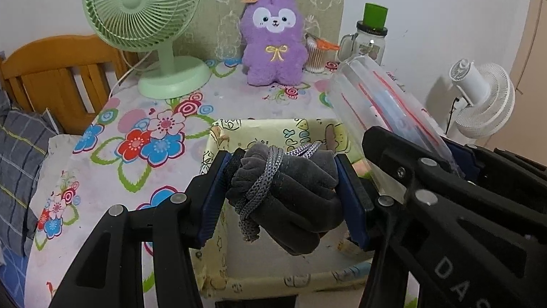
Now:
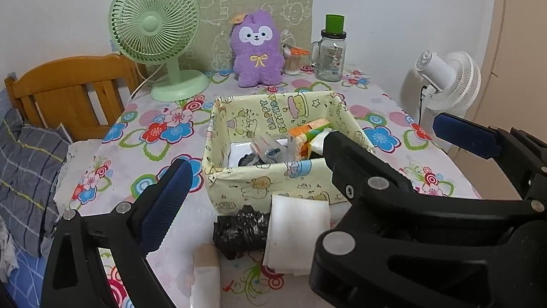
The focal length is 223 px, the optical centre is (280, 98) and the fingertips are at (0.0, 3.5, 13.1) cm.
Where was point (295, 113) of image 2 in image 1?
[332, 147]
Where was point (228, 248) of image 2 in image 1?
out of view
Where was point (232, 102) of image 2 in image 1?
[240, 129]
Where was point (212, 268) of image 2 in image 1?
out of view
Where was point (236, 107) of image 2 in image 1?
[245, 136]
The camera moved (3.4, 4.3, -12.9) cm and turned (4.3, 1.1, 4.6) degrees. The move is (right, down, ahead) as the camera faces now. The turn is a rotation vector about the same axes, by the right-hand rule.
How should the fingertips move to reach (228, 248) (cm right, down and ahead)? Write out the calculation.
Same point in image 1: out of view, so can't triangulate
Depth ≈ 20.3 cm
Right of the camera ≈ -5.9 cm
Down from the camera ≈ 16.8 cm
Offset = (right, down, depth) - fingertips = (-5.9, 16.8, 20.3) - (0.0, 3.5, 13.1) = (-5.9, 13.3, 7.2) cm
If I closed now, would that point be between the fingertips? no
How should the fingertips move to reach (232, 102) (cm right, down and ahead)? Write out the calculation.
Same point in image 1: (240, 129)
Lens distortion: small
With the camera's turn undone = (240, 129) rotated by (-4.3, -1.1, -4.6) degrees = (238, 150)
Disparity in y = 150 - 102 = 48 px
Pixels from centre = 150 - 98 = 52 px
Depth = (focal length × move down - pixels from centre × move ahead) / disparity = (223 × 4.3 - 52 × (-12.9)) / 48 = (958.9 - (-670.8)) / 48 = 1629.7 / 48 = 34.0 cm
Right of the camera = (x - centre x) × depth / focal length = (232 - 280) × 34.0 / 223 = -7.3 cm
Down from the camera = (y - centre y) × depth / focal length = (102 - 98) × 34.0 / 223 = 0.6 cm
Offset = (right, down, depth) - fingertips = (-7.3, 0.6, 34.0) - (0.0, 3.5, 13.1) = (-7.3, -2.9, 20.9) cm
If I closed now, would that point be between the fingertips? no
